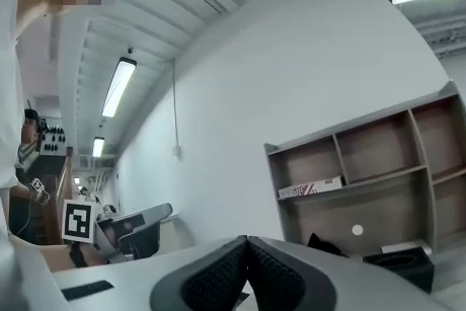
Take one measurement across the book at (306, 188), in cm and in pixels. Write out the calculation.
Physical size ≈ 25.8 cm
Edge pixels: (278, 195), (342, 181)
Apparent size = √((342 - 278)² + (195 - 181)²) = 66 px
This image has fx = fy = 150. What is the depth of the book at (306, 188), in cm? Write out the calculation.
Distance from the camera = focal length × physical size / apparent size = 150 × 25.8 / 66 = 58.6 cm
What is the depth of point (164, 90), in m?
1.763
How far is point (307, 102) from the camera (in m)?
0.745
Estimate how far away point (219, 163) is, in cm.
111.7
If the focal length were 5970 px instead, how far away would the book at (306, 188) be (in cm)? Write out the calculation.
Distance from the camera = focal length × physical size / apparent size = 5970 × 25.8 / 66 = 2333.7 cm
